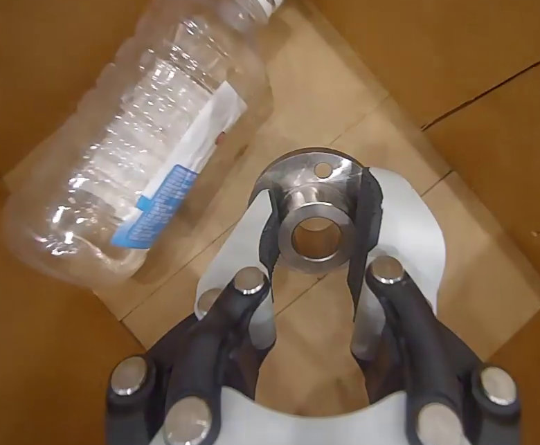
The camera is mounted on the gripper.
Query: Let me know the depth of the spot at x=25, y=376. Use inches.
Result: Roughly 6.1 in from the viewpoint.
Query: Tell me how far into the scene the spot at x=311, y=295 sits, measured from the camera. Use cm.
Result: Maybe 21.3 cm.
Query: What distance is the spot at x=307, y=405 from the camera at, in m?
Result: About 0.217 m.
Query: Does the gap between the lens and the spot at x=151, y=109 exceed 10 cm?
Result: yes
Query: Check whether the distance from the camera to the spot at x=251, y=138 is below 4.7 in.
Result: no
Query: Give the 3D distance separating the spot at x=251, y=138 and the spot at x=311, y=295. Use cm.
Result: ~10.6 cm
